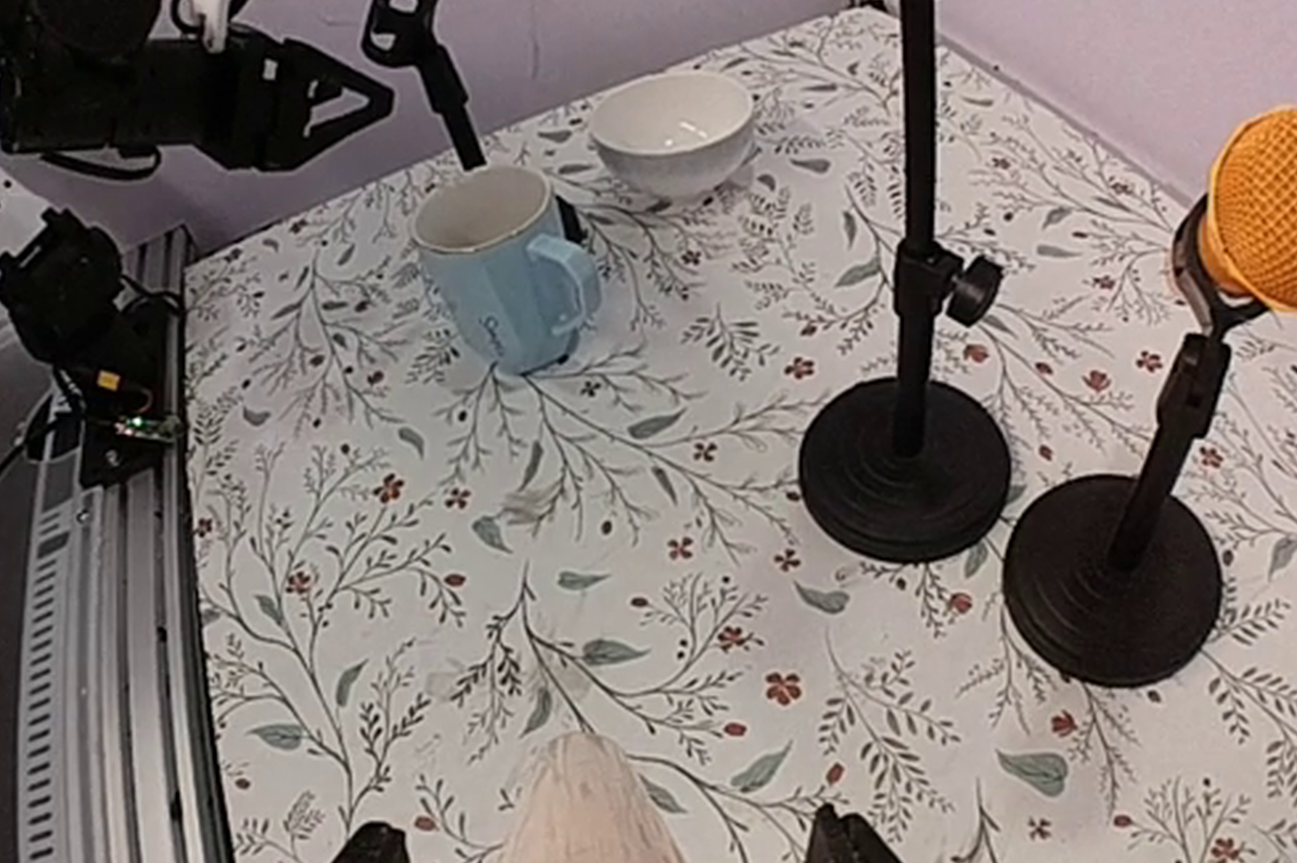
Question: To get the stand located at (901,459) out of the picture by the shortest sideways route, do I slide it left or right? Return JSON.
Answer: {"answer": "right"}

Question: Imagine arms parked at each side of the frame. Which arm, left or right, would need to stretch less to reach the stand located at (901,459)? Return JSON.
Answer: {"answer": "right"}

